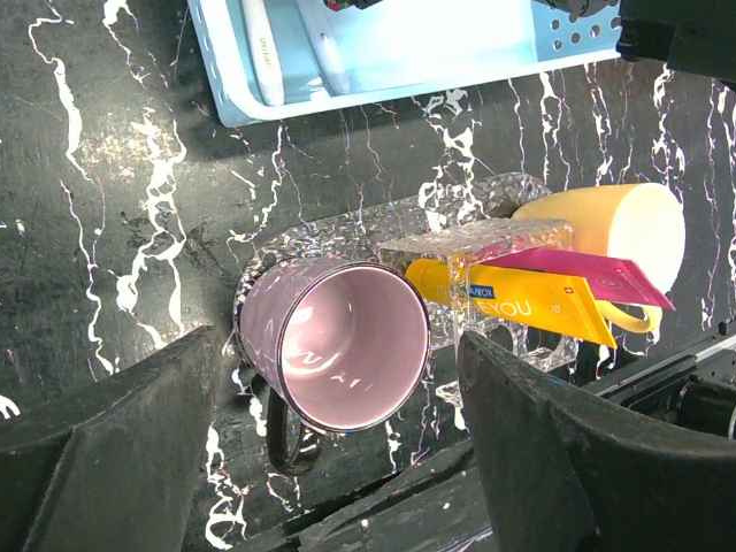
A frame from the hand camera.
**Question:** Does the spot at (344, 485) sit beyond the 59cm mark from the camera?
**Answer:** no

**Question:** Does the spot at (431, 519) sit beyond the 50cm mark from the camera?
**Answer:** no

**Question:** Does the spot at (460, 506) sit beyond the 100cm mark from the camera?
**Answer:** no

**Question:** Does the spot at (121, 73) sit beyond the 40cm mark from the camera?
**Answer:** no

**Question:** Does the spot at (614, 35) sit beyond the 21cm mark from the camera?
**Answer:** yes

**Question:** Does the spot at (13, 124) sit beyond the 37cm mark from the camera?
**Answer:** no

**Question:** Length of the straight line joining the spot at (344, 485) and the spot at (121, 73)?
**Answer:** 30.9cm

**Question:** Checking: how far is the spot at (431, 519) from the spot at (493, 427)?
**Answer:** 34.3cm

